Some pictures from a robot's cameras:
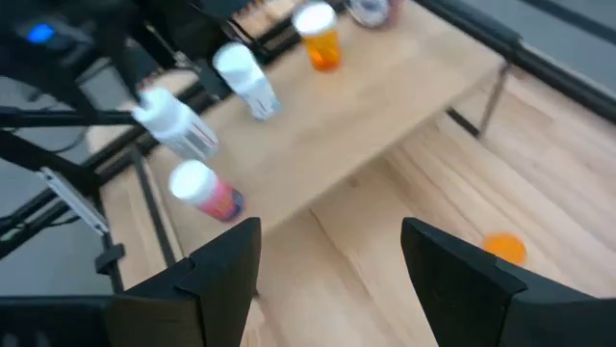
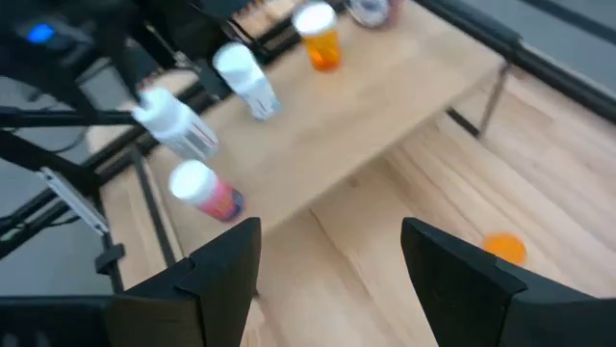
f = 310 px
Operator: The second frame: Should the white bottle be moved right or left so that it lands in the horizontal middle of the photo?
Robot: right
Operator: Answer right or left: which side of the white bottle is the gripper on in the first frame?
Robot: right
